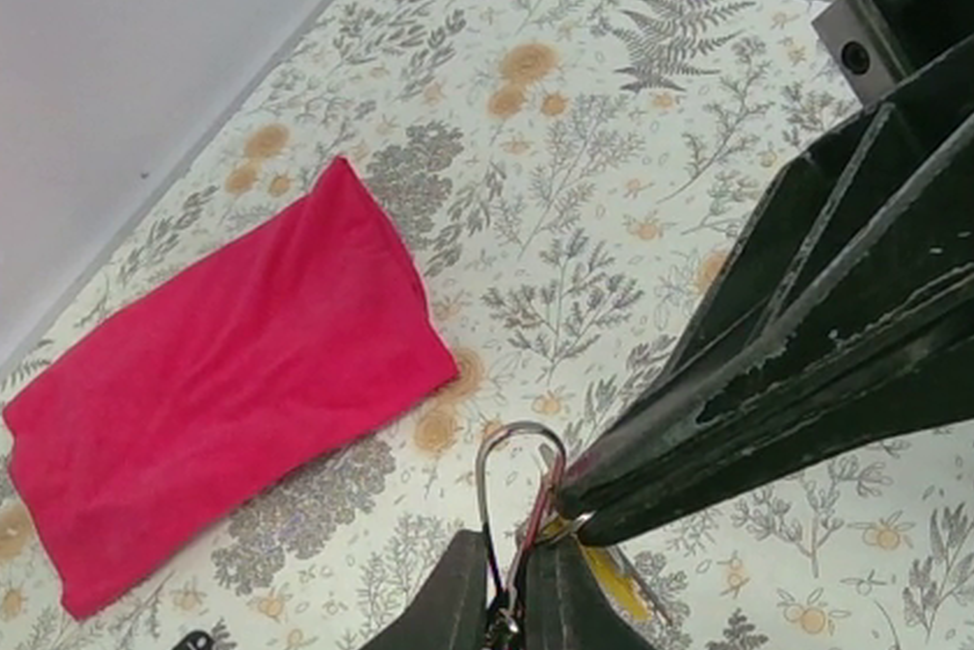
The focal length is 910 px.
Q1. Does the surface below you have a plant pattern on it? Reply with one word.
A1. Yes

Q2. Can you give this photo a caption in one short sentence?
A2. A bright pinkish-red cloth lies on a floral-patterned surface beside dark gripper parts.

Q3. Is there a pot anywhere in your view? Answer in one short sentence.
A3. No, there is no pot in view.

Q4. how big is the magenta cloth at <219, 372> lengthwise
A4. 30 cm

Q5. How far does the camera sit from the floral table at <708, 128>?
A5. 61 cm

